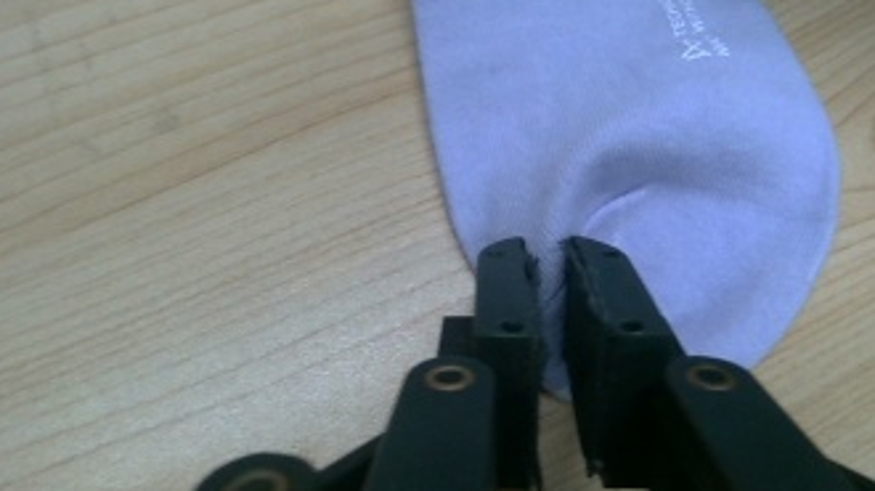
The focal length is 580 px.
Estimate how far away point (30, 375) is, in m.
0.105
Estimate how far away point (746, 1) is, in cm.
12.7
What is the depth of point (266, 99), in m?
0.127
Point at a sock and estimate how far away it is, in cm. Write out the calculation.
Location: (629, 126)
Edge pixels: (436, 151), (833, 151)
Span in the image = 833 - 436 = 397 px
Actual span: about 7.6 cm
Distance from the camera = focal length * actual span / span in the image = 580 * 7.6 / 397 = 11.1 cm
